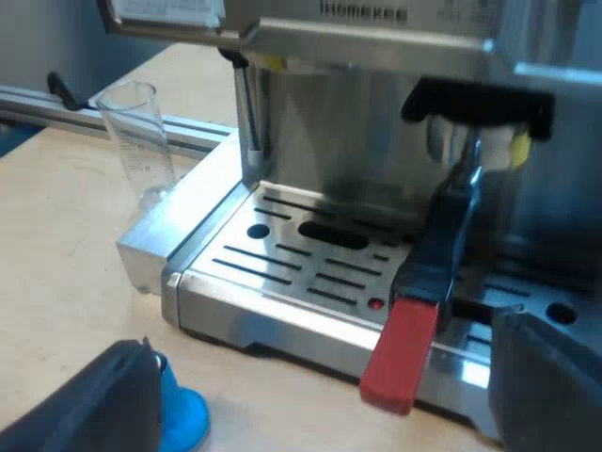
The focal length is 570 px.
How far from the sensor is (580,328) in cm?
35.3

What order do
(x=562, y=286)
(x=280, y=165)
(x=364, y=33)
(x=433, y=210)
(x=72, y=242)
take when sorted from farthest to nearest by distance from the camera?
(x=72, y=242) > (x=280, y=165) > (x=562, y=286) > (x=433, y=210) > (x=364, y=33)

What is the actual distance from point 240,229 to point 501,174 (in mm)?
196

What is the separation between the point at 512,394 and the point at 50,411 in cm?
7.2

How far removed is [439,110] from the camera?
0.305 m

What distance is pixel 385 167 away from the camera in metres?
0.428

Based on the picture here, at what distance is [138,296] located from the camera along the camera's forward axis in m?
0.482

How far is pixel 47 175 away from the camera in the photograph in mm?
631

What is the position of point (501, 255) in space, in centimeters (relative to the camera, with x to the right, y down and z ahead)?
(13.5, 1.4, 40.5)

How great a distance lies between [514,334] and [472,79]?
0.171m

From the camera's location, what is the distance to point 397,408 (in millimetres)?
224

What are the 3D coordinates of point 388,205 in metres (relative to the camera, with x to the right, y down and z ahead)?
(0.062, -0.024, 0.449)

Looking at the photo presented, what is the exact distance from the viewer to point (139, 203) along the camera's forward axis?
1.879ft

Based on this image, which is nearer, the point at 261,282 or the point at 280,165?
the point at 261,282

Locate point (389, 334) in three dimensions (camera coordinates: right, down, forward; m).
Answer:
(0.034, 0.041, 0.240)

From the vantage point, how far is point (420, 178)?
1.380 feet

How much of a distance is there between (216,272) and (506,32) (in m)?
0.260

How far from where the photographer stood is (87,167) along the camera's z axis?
0.638 metres

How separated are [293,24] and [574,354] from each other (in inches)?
8.47

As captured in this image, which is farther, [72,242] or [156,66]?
[156,66]

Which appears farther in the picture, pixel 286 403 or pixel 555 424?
pixel 286 403

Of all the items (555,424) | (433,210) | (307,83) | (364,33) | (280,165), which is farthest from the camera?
(280,165)

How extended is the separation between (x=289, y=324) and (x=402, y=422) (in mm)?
97
